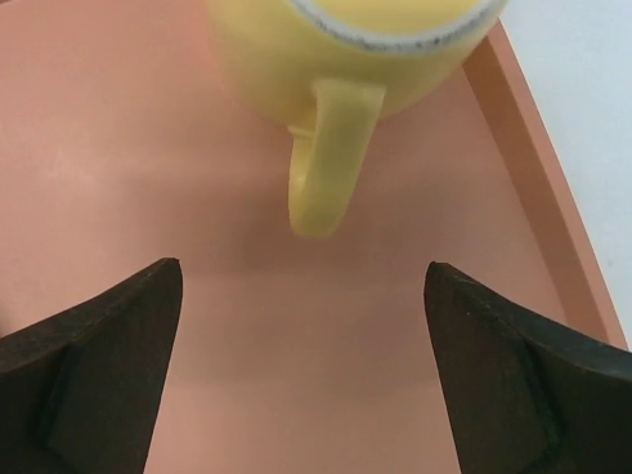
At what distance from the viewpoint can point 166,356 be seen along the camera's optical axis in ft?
0.45

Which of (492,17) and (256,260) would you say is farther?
(256,260)

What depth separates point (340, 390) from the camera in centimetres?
22.0

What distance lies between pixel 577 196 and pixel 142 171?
196 mm

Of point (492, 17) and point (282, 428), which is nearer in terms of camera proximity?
point (492, 17)

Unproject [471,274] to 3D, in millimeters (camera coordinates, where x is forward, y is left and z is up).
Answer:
(224, -68, -17)

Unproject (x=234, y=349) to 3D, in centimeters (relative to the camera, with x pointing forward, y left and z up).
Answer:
(20.8, 3.3, -4.5)

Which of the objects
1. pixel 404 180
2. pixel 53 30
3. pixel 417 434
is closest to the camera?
pixel 53 30

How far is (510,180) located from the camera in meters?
0.22

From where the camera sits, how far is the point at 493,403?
0.320ft

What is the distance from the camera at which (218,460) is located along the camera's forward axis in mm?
215

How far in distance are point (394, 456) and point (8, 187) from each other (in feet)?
0.63

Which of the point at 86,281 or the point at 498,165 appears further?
the point at 498,165

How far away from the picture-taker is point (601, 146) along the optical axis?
0.778ft

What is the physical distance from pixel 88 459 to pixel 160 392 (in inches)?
1.67

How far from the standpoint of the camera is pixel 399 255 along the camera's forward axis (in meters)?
0.21

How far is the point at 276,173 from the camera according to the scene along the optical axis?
196mm

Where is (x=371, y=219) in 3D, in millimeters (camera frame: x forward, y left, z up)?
(210, -23, 7)

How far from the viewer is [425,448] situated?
233mm

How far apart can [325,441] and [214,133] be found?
0.452ft

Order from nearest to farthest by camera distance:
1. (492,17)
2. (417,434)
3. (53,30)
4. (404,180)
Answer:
(492,17) < (53,30) < (404,180) < (417,434)

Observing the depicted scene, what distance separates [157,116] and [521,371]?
0.497 ft

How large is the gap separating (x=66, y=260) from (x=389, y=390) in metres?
0.14
